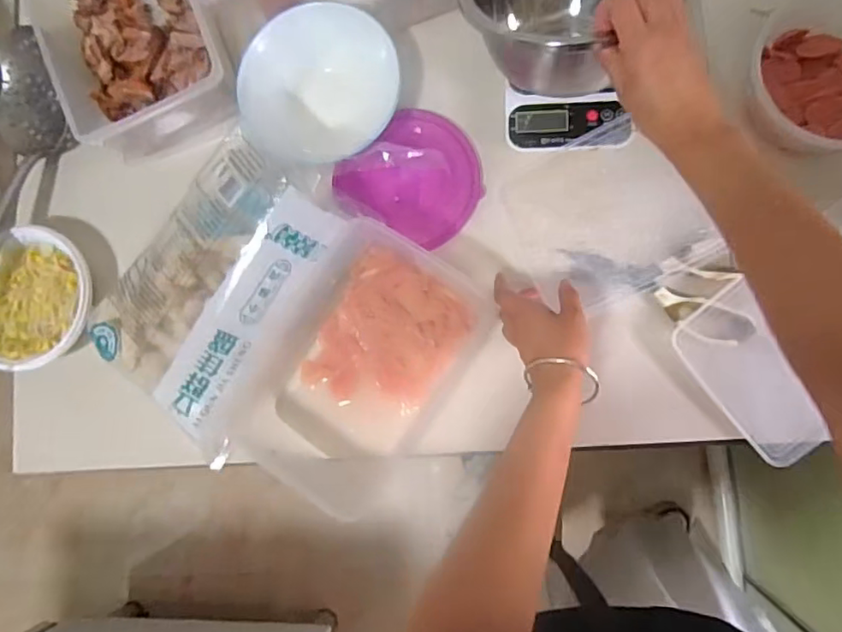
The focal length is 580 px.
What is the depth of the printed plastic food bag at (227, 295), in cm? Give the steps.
Edge pixels: (298, 187), (146, 393)
Real size ≈ 26.0 cm
Size in pixels = √((298 - 146)² + (393 - 187)²) = 256 px
Distance = focal length × real size / size in pixels = 580 × 26.0 / 256 = 58.9 cm
